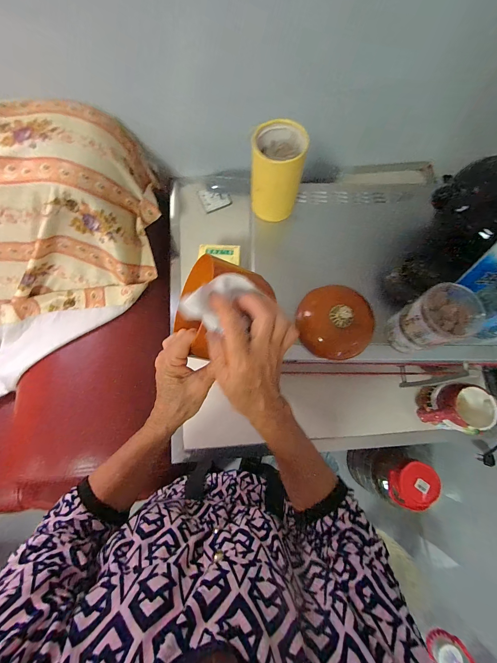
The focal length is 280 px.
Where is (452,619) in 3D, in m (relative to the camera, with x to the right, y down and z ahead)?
(0.727, 1.024, 1.024)

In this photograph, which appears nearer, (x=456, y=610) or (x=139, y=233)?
(x=139, y=233)

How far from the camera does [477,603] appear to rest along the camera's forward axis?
95.3 cm

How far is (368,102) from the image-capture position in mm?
794

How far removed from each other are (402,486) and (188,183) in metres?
1.169

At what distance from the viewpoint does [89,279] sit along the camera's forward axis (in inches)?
29.62

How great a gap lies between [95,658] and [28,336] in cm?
79.5

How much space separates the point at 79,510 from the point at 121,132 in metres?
0.808

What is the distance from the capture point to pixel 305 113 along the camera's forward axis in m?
0.848

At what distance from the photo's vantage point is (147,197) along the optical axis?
70.1 centimetres

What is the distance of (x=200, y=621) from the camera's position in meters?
0.192

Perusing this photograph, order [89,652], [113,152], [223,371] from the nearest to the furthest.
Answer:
[89,652] → [223,371] → [113,152]

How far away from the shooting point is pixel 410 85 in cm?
72.8

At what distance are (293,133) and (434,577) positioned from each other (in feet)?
5.106

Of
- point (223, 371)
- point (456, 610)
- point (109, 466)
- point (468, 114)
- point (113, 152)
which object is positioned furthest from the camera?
point (456, 610)

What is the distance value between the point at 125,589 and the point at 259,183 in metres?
0.519

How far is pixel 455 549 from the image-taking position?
1020 millimetres

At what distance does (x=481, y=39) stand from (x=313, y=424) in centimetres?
107.3

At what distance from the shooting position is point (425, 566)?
3.655 ft

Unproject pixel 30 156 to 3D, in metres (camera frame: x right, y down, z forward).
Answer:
(-0.453, -0.364, 0.559)

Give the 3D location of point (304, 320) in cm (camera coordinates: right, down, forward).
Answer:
(9.2, -1.9, 46.0)

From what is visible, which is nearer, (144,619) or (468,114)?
(144,619)

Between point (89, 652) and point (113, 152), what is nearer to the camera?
point (89, 652)
